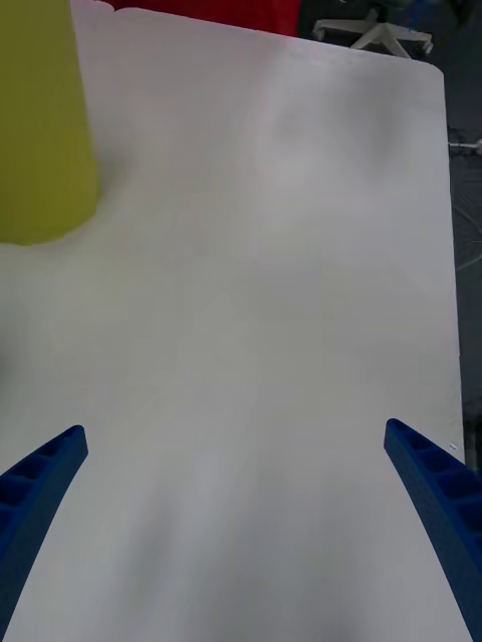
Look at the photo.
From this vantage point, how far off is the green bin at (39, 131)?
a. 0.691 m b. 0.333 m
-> b
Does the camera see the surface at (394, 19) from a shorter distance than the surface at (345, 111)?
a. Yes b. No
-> b
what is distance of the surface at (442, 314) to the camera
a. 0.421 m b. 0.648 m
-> a
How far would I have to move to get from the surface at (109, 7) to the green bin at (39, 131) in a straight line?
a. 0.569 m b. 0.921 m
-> a
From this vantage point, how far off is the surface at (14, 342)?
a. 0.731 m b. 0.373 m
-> b
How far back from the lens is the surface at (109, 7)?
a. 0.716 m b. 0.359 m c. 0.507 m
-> a
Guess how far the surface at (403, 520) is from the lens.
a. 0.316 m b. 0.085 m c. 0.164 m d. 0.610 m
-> a
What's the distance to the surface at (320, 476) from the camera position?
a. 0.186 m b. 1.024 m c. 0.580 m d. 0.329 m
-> d
